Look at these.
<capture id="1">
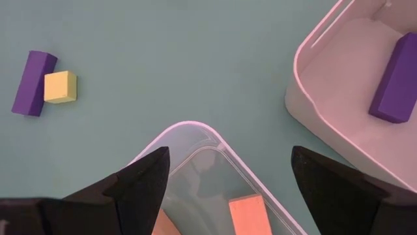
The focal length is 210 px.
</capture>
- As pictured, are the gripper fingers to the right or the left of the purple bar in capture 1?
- Right.
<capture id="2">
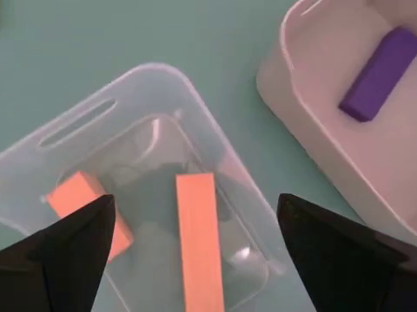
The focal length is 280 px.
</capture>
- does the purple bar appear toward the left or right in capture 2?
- Right.
